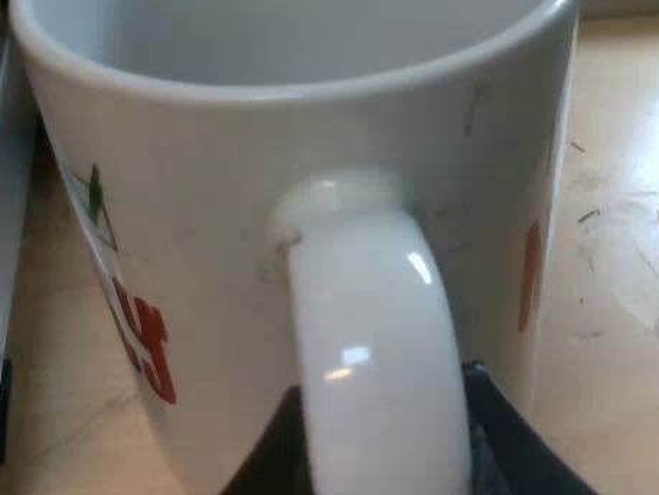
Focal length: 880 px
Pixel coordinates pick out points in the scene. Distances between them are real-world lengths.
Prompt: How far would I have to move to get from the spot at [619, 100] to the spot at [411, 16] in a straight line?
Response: 21.5 centimeters

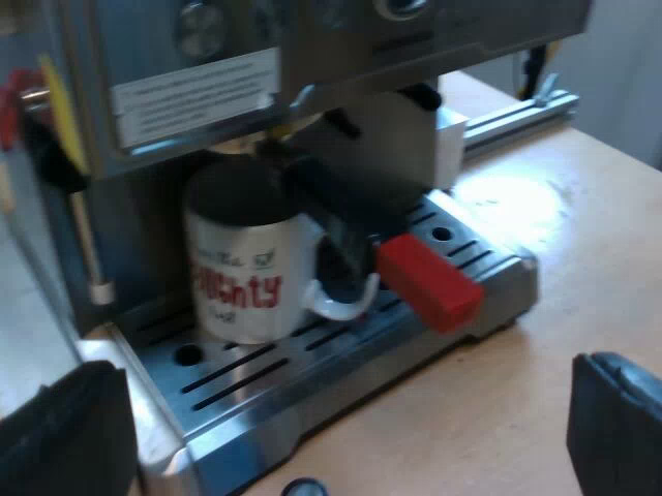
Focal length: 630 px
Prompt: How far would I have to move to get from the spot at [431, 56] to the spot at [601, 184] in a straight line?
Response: 43.6 centimeters

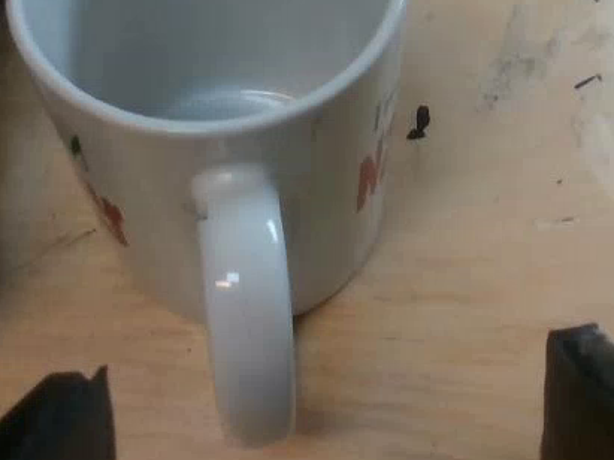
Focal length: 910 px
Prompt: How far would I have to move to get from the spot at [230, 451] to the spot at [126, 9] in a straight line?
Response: 11.5 centimeters

